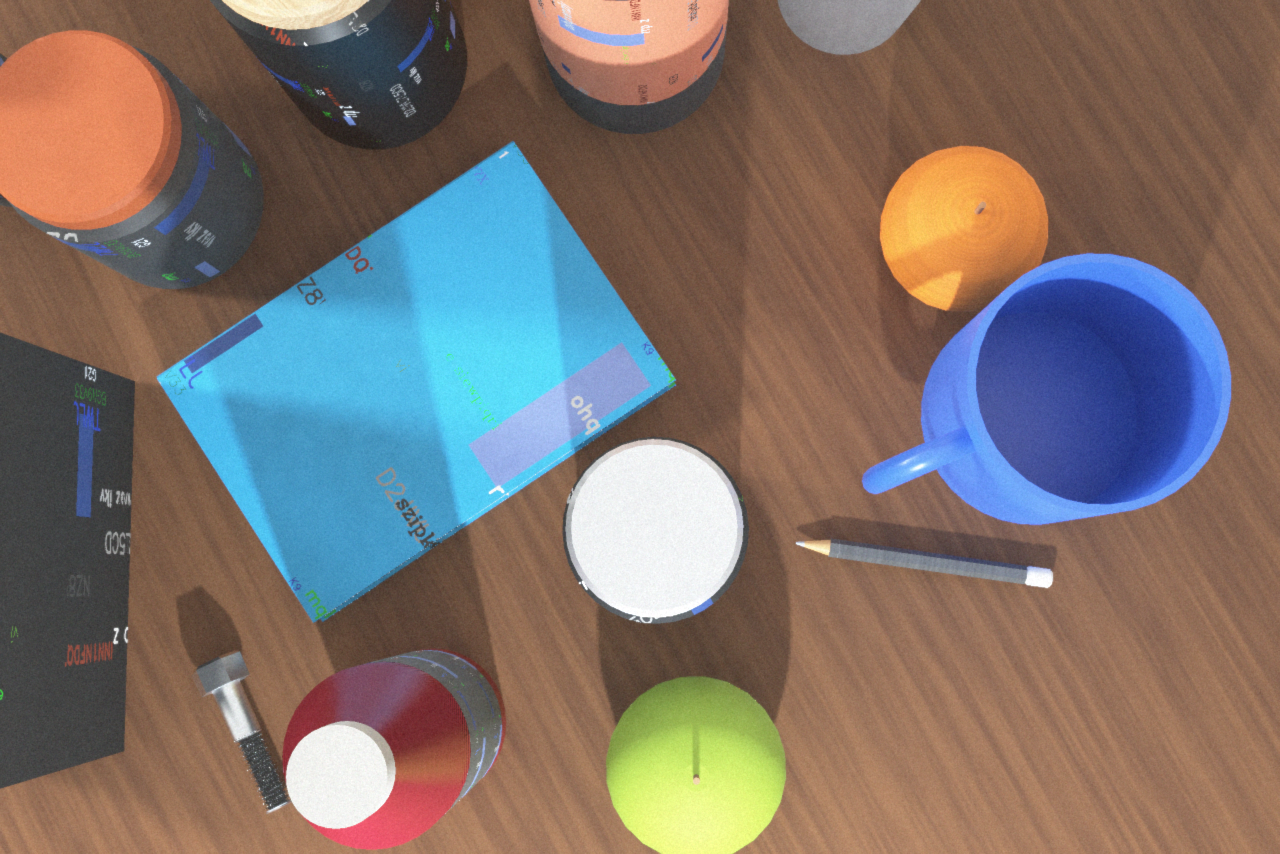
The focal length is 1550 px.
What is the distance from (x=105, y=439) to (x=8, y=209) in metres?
0.120

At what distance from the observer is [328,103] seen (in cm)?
58.5

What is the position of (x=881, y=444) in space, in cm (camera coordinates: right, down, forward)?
(9.9, 0.7, 63.4)

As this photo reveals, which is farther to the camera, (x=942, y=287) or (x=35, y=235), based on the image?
(x=35, y=235)

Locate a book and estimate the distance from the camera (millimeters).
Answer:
[415, 382], 625 millimeters

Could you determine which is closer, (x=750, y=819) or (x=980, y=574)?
(x=750, y=819)

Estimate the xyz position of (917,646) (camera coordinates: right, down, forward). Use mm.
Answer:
(112, 89, 625)

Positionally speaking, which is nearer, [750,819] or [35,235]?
[750,819]

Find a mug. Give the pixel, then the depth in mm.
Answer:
(1072, 395), 629 mm

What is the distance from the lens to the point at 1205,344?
0.537 meters

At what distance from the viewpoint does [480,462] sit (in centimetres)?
62.1

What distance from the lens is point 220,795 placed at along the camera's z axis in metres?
0.628

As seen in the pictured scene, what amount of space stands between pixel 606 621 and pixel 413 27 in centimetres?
24.4

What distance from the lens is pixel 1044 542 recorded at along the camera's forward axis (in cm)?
62.8

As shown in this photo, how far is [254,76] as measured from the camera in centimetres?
65.7

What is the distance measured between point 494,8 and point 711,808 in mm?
342

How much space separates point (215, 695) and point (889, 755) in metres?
0.271

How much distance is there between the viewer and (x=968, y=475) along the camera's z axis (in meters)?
0.583

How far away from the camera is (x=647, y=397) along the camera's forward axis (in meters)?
0.622
